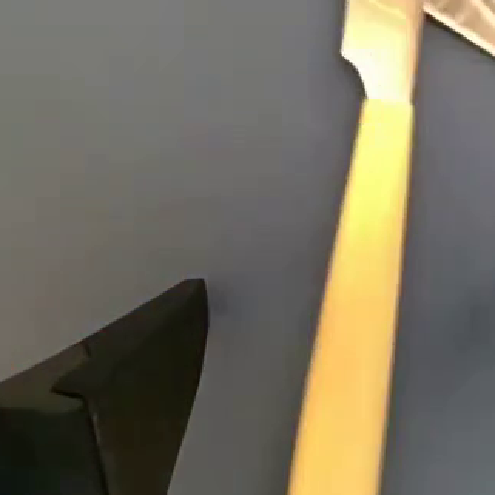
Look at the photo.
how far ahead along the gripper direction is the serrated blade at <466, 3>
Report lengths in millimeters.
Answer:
19 mm
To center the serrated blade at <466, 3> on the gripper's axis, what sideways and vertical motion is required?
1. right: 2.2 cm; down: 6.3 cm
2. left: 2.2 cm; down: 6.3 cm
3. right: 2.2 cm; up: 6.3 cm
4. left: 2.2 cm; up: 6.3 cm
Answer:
3.
